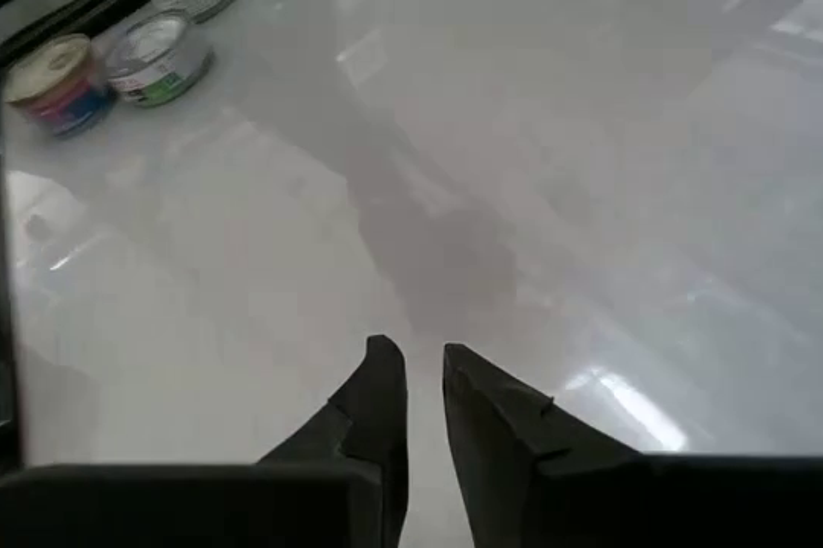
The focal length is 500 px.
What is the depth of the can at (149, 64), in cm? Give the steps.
Actual span ≈ 7.8 cm
Opposite edges: (118, 89), (196, 30)
Apparent span = √((196 - 118)² + (89 - 30)²) = 98 px
Depth = focal length · actual span / apparent span = 500 · 7.8 / 98 = 39.8 cm
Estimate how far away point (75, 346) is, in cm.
28.4
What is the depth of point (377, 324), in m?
0.22
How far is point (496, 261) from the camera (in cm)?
22.0
